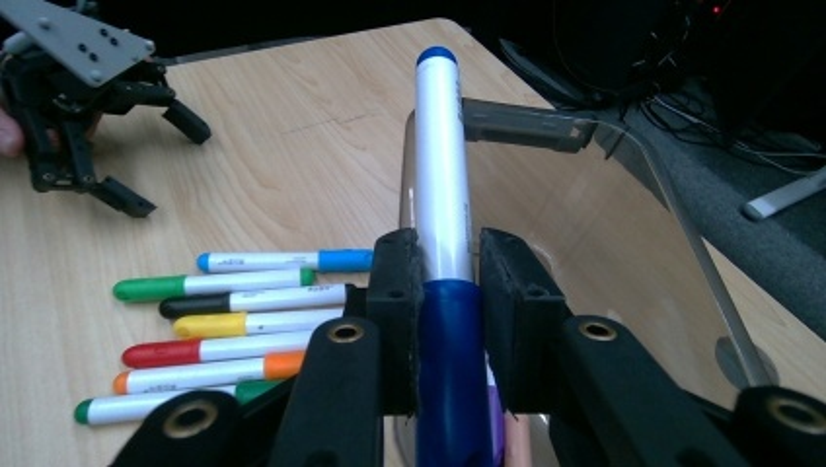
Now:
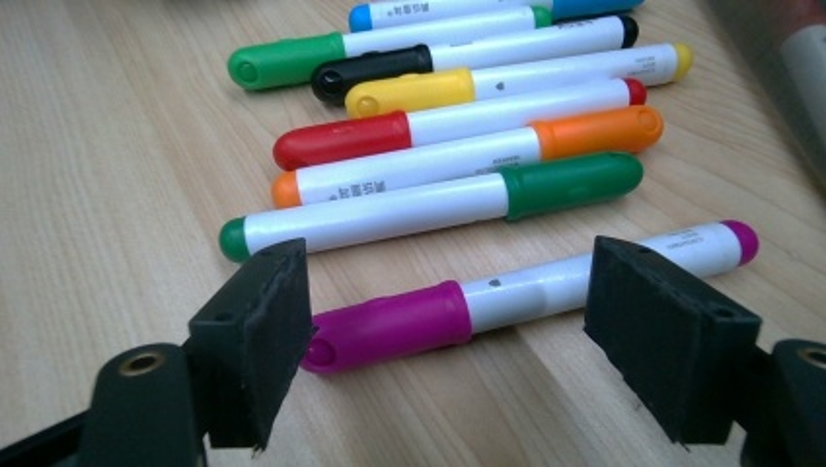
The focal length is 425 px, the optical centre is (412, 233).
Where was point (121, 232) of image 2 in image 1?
[20, 394]
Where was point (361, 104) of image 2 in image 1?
[179, 331]
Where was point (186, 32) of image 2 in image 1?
[98, 245]
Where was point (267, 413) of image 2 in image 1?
on the gripper
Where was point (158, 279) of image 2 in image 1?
[35, 428]
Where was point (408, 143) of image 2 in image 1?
[197, 359]
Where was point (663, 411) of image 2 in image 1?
on the gripper
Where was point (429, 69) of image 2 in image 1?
[227, 309]
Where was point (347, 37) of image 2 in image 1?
[188, 280]
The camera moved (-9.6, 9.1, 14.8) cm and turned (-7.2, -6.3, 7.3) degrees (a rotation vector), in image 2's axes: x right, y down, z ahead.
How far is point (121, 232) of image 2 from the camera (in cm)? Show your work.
In image 1: (20, 394)
Lens distortion: small
Without the rotation = (20, 394) rotated by (7.2, 6.3, -7.3) degrees = (129, 364)
Parallax in y = 364 − 232 = 132 px
Pixels from centre = 364 − 233 = 131 px
Depth = (focal length × move down − pixels from centre × move ahead) / parallax = (425 × 9.1 − 131 × 14.8) / 132 = (3867.5 − 1938.8) / 132 = 1928.7 / 132 = 14.6 cm
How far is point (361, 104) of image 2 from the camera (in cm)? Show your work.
In image 1: (179, 331)
Lens distortion: small
Without the rotation = (179, 331) rotated by (7.2, 6.3, -7.3) degrees = (251, 296)
Parallax in y = 296 − 104 = 192 px
Pixels from centre = 296 − 233 = 63 px
Depth = (focal length × move down − pixels from centre × move ahead) / parallax = (425 × 9.1 − 63 × 14.8) / 192 = (3867.5 − 932.4) / 192 = 2935.1 / 192 = 15.3 cm
